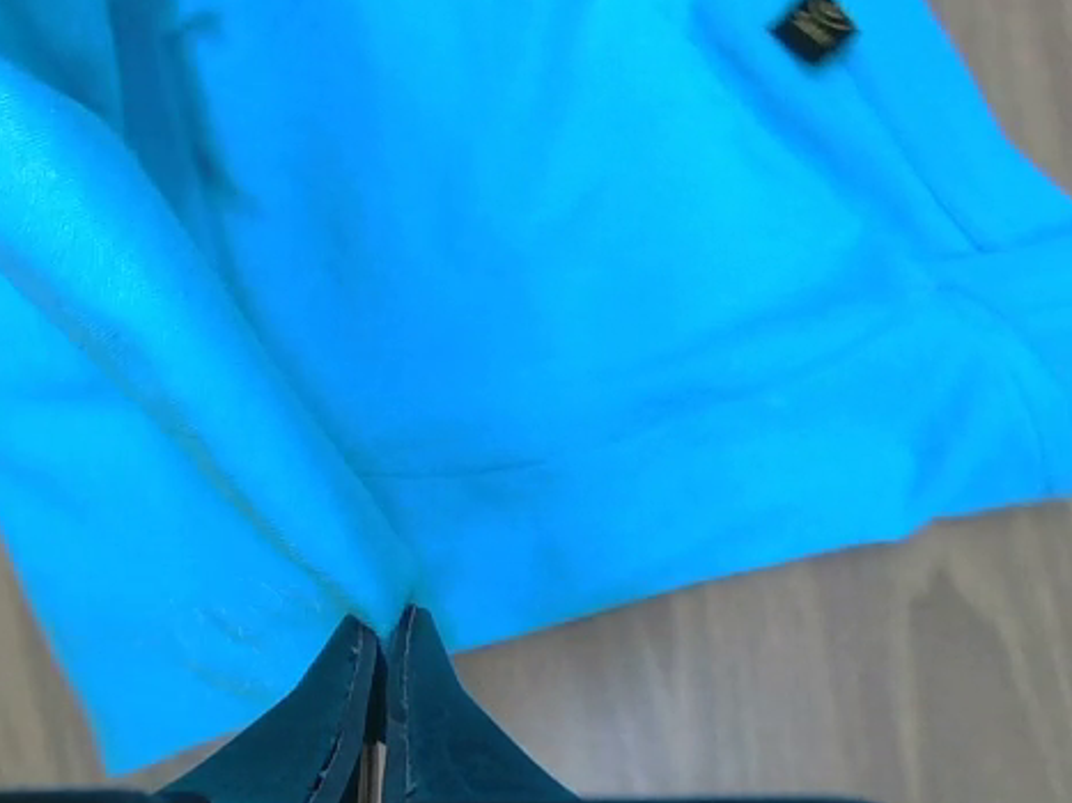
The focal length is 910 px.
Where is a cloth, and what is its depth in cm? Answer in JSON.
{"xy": [487, 290], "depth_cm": 23.0}
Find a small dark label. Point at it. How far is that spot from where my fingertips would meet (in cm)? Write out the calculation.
Where the fingertips would meet: pixel (390, 630), depth ≈ 14.9 cm
Small dark label: pixel (818, 26), depth ≈ 21.5 cm
Forward = object depth - fingertip depth = 21.5 - 14.9 = 6.6 cm
Right of the fingertips ≈ 10.0 cm
Down from the fingertips ≈ -13.6 cm
Straight-line distance = sqrt(forward^2 + right^2 + down^2) = sqrt(6.6^2 + 10.0^2 + (-13.6)^2) = 18.1 cm
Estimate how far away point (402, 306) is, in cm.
23.1
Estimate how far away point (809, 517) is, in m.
0.225
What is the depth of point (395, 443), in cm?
23.3
